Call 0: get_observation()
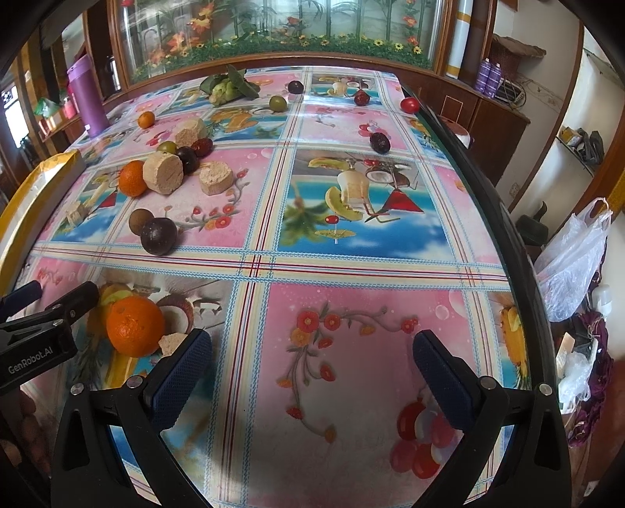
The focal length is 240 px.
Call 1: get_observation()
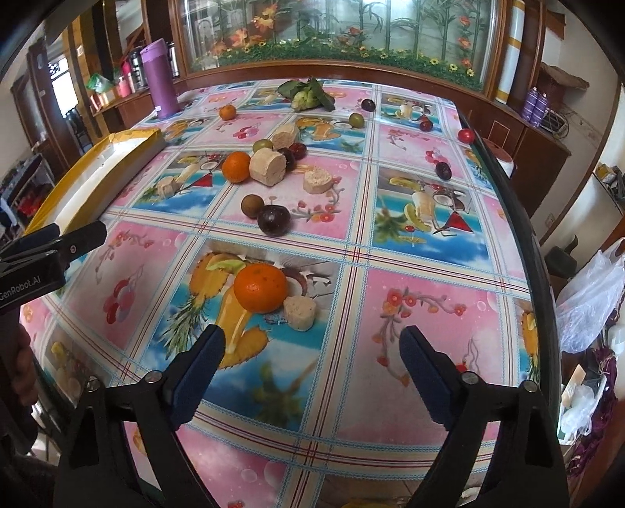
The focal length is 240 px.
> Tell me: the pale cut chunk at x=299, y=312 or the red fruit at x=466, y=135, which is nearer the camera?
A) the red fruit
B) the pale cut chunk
B
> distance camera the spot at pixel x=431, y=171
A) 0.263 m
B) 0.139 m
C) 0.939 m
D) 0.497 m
A
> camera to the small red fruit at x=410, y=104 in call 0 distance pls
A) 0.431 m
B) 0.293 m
B
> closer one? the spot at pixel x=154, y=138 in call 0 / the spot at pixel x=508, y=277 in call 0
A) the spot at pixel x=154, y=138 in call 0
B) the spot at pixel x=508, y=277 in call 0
B
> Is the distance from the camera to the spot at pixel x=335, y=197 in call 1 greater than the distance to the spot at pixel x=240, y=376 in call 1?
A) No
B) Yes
B
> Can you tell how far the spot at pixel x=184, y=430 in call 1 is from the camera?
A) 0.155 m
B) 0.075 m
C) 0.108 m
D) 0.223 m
C
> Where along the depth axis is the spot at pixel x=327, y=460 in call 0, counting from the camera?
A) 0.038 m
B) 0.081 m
B
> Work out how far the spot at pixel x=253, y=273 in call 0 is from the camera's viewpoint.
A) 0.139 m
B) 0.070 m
A
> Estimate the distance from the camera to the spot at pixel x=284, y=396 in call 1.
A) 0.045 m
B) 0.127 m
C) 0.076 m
B
